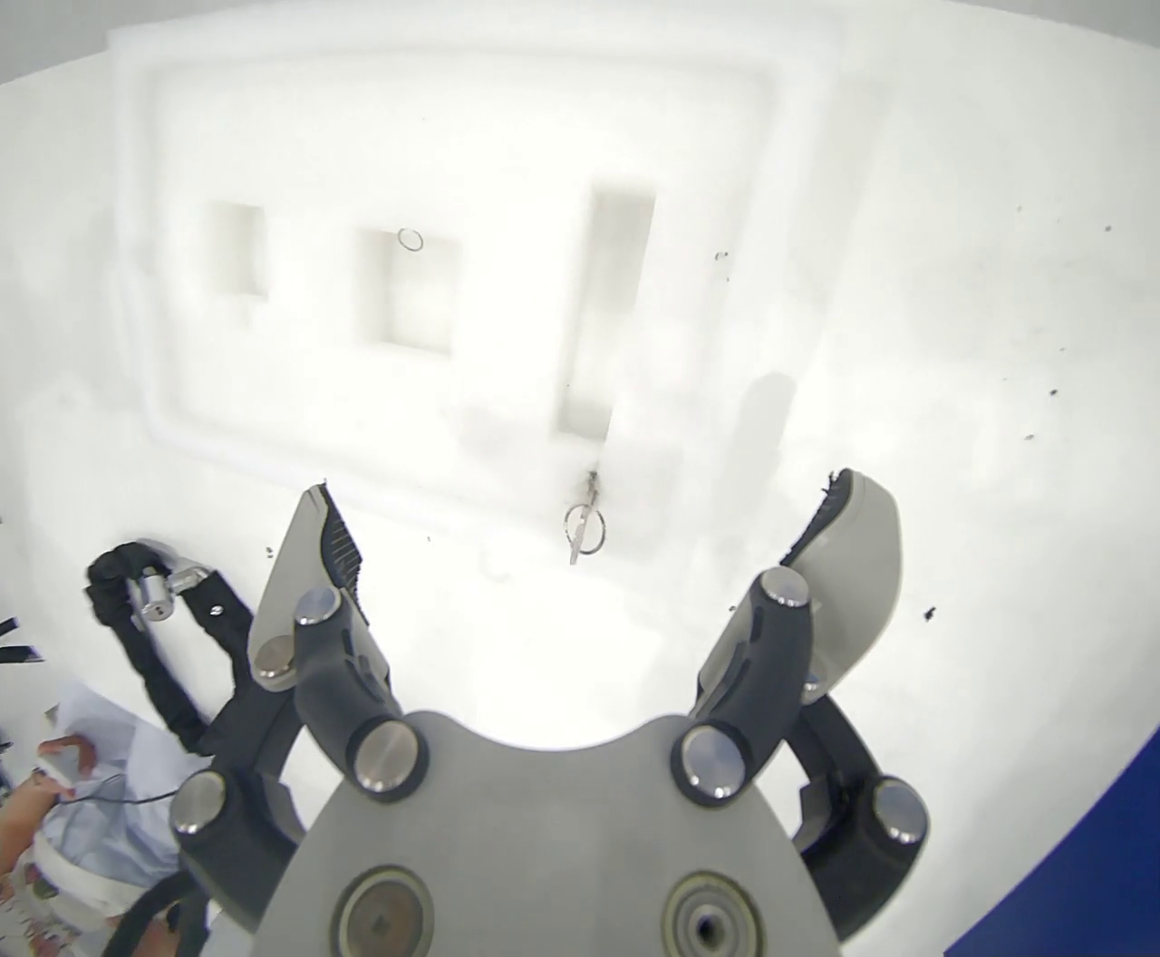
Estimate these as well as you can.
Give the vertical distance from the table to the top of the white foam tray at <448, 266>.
about 4.1 cm

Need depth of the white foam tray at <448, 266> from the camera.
about 17.3 cm

